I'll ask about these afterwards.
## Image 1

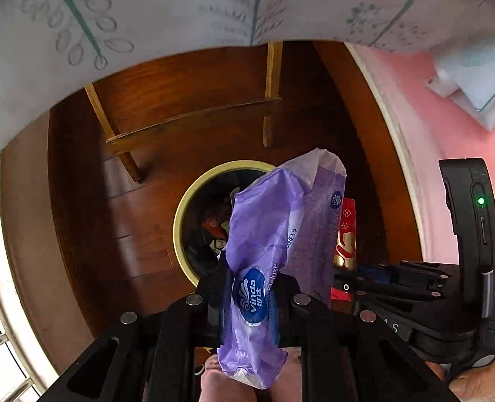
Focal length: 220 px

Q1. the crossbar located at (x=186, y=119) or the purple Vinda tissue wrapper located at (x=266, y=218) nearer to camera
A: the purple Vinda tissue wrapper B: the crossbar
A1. A

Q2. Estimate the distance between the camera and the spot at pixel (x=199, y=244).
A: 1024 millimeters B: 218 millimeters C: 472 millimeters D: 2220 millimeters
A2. C

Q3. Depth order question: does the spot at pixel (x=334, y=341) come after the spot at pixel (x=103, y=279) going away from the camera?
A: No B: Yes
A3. A

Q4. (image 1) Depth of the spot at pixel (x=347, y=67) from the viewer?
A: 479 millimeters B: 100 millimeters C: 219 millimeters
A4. A

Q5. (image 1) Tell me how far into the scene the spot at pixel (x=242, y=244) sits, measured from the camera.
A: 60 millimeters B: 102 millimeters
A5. B

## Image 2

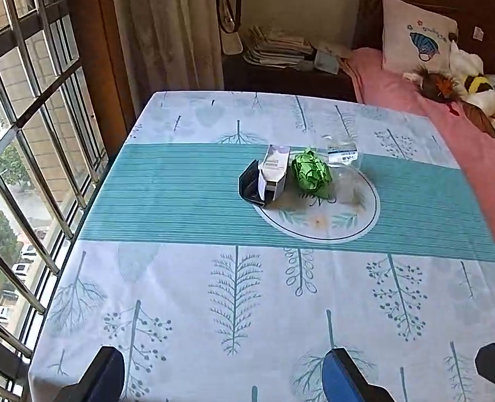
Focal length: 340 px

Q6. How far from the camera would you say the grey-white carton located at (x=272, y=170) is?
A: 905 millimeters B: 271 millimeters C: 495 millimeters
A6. C

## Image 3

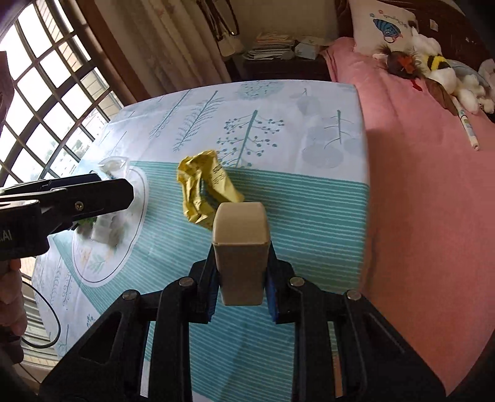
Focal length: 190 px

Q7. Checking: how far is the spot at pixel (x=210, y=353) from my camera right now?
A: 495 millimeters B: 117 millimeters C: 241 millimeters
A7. B

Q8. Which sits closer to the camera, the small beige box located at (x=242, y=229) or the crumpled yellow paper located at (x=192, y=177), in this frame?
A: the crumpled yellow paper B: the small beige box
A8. B

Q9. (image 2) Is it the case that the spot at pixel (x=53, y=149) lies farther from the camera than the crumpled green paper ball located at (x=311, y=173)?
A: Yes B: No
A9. A

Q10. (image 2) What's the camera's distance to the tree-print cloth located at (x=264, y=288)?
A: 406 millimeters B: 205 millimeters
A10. A

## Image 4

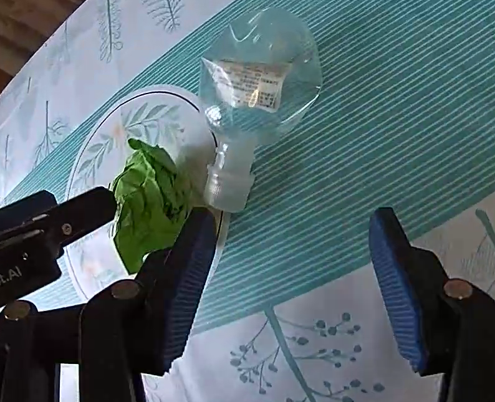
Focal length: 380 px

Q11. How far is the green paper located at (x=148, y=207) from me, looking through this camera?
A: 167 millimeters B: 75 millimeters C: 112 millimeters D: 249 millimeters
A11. D

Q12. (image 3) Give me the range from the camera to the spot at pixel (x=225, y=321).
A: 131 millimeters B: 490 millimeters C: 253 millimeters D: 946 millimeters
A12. A

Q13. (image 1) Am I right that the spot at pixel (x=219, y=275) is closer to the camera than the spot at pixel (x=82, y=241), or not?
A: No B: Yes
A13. B

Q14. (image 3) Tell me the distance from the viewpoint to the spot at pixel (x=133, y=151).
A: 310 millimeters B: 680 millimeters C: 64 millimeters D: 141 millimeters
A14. A

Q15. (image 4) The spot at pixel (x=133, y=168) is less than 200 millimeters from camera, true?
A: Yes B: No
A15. B

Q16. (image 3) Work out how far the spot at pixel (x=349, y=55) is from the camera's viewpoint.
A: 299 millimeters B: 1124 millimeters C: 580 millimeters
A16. C

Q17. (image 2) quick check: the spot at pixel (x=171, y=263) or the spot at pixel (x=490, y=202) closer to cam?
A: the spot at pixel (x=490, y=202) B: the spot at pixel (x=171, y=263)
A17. B

